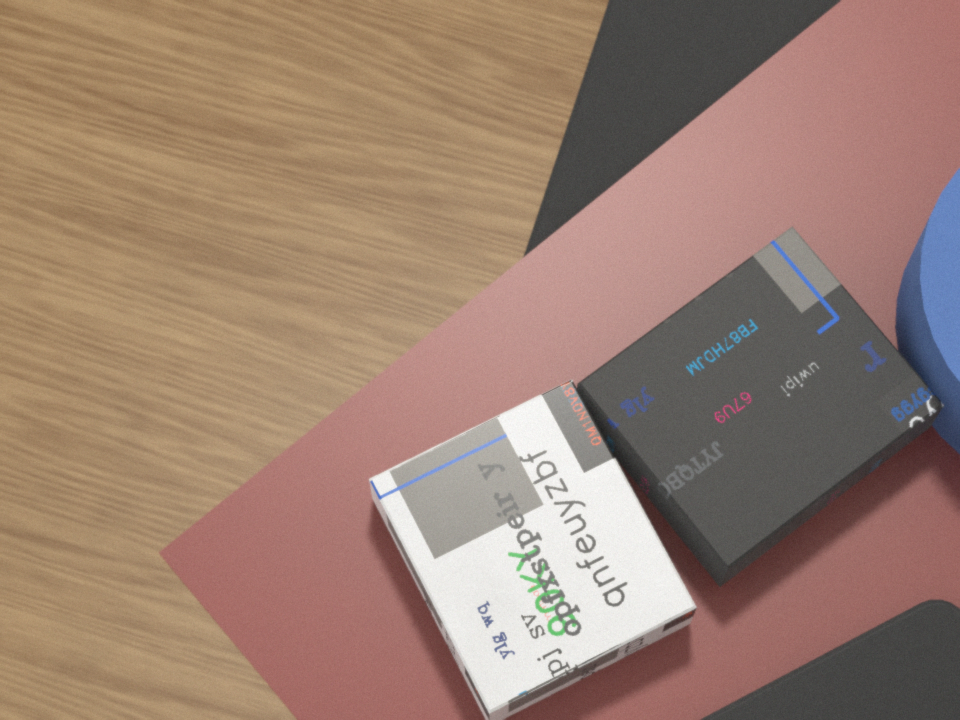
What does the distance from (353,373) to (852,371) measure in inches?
36.58

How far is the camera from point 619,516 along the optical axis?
745 mm

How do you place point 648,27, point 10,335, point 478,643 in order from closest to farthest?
point 478,643
point 648,27
point 10,335

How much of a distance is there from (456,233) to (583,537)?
0.964 m

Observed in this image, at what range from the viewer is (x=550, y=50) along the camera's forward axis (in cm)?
173.7

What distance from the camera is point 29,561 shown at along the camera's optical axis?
1.626m

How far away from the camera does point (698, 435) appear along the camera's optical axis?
752 mm

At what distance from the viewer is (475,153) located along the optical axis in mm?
1713

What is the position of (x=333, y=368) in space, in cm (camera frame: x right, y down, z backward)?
(-10.1, 0.6, -166.6)

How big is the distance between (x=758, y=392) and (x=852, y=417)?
1.18 inches

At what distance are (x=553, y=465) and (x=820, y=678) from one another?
0.105 m

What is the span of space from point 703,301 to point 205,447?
924 mm

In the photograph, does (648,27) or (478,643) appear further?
(648,27)

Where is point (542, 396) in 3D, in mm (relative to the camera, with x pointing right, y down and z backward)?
(20, 11, -757)

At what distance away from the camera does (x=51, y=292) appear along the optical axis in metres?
1.683

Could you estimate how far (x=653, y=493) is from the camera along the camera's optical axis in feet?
2.501

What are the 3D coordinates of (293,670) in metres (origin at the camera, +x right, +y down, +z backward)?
(-0.058, 0.097, -0.758)

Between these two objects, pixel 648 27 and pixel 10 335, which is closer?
pixel 648 27

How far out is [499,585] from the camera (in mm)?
739

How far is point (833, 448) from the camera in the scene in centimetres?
75.1

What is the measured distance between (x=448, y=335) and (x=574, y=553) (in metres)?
0.092

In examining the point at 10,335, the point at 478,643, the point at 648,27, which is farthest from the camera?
the point at 10,335

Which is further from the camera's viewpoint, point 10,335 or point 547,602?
point 10,335
